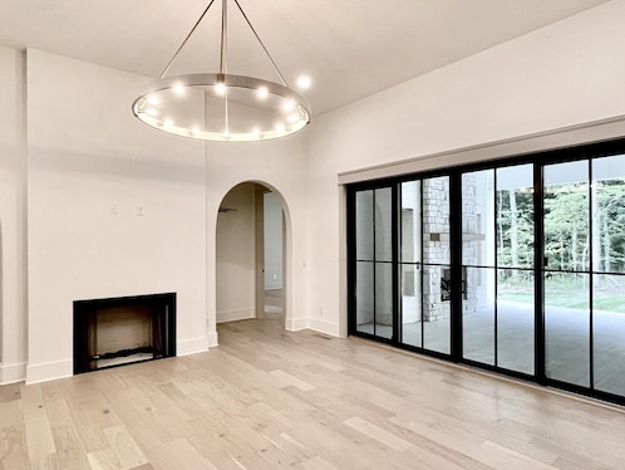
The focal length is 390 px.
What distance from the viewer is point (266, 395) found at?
11.9 feet

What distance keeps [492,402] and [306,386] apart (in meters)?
1.68

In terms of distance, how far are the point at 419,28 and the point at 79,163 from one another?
3792 millimetres

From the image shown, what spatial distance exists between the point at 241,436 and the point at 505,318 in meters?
2.94

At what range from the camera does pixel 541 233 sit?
154 inches

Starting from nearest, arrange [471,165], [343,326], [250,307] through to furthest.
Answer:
[471,165] → [343,326] → [250,307]

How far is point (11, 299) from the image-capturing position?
3.88 metres

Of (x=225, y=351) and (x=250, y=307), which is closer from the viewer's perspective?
(x=225, y=351)

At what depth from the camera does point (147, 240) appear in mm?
4618

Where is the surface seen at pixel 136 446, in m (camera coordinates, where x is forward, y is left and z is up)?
(2.68, 1.25, -1.50)

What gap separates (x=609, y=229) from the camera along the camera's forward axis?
3503 mm

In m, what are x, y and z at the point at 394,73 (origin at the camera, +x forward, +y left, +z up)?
(4.73, -0.98, 1.93)

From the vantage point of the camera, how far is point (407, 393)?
369cm

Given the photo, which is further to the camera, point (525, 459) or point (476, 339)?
point (476, 339)

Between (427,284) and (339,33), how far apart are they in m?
3.03

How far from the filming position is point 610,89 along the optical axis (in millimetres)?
3365

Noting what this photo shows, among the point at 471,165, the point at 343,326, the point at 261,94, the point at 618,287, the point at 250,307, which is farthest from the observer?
the point at 250,307

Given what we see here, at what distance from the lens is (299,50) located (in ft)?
13.5

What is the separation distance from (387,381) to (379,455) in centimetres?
142

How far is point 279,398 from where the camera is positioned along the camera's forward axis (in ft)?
11.6

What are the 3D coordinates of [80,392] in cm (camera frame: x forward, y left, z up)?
(363, 224, -152)

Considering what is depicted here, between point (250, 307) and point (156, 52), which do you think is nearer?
point (156, 52)

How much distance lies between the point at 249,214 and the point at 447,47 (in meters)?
4.45
